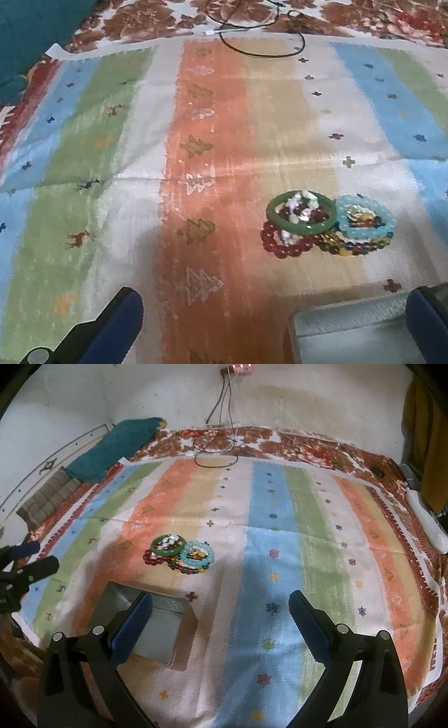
Q: distance from camera to the open grey metal box at 360,362, in cm? A rough figure will do. Use a full sentence.
A: Relative to the camera, the open grey metal box at 360,362 sits at a depth of 23 centimetres.
Q: how much behind the striped cloth at 216,128 is the teal pillow at 23,28
I need it in cm. A rough figure will do. Use a full sentence.
A: The teal pillow at 23,28 is more remote from the camera than the striped cloth at 216,128 by 17 centimetres.
Q: What distance is there between the spot at 178,79 and the open grey metal box at 360,362, in cm? A rough figure will do. Use a full sentence.
A: Taking depth into account, the spot at 178,79 and the open grey metal box at 360,362 are 51 centimetres apart.
Q: Need to know the nearer one: the spot at 32,244 or the spot at 326,336. Use a full sentence.
A: From the camera's viewpoint, the closer of the spot at 32,244 and the spot at 326,336 is the spot at 326,336.
